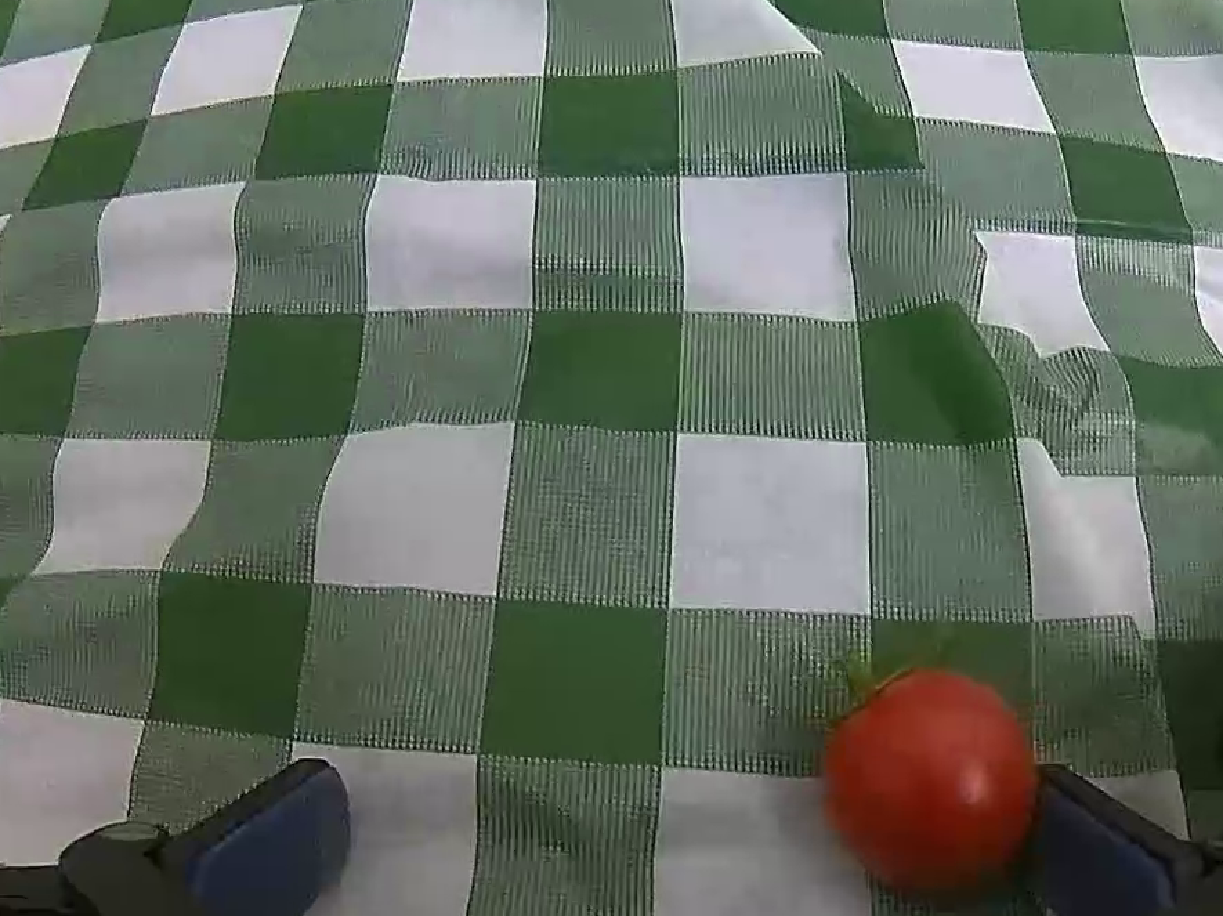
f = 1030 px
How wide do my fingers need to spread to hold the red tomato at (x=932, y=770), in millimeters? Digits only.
29
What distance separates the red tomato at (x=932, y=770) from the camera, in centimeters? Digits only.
13.1
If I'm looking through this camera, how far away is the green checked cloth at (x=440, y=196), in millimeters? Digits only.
192
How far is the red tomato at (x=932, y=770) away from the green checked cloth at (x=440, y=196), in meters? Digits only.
0.141
